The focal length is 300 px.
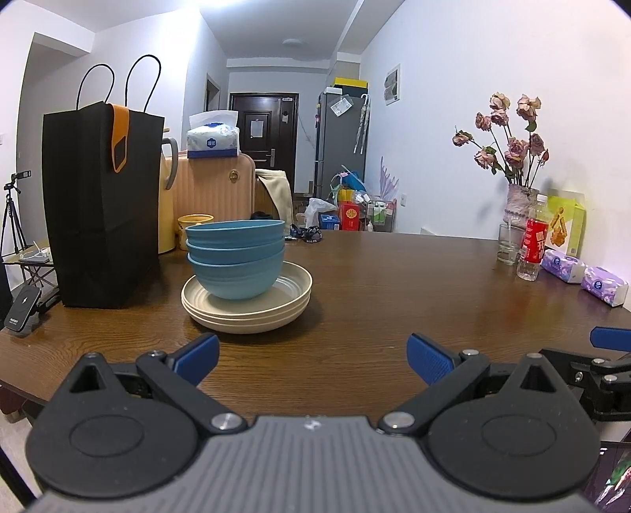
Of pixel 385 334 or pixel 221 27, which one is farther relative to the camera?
pixel 221 27

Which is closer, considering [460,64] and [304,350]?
[304,350]

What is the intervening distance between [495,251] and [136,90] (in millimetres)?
3400

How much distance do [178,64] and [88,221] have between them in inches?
117.41

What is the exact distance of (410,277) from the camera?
621 millimetres

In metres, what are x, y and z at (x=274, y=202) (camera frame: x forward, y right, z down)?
(1.065, -0.150, -0.222)

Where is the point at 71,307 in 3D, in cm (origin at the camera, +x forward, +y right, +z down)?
(38.4, -43.0, 7.9)

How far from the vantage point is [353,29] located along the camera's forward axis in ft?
8.492

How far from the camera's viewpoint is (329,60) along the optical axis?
4066 mm

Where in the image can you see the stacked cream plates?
(252, 312)

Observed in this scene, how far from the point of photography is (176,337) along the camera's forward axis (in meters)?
0.360

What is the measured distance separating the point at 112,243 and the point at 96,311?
0.120 m

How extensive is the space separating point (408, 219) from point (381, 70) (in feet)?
5.911

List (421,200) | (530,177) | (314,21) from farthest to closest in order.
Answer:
(314,21) > (421,200) > (530,177)

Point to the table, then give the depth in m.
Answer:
(394, 284), 0.579 m

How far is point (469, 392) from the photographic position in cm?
7.4

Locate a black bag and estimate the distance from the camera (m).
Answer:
(99, 205), 0.348 m

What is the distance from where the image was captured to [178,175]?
2.450ft

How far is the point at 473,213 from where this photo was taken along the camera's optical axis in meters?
1.327

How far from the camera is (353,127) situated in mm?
3203
